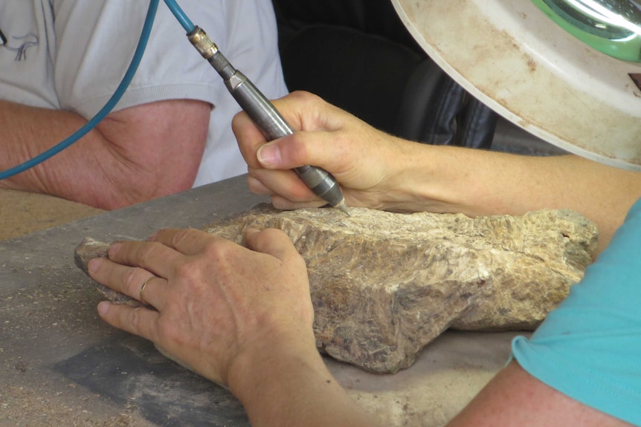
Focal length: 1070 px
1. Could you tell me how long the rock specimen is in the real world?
~41.0 cm
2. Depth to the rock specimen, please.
~86.0 cm
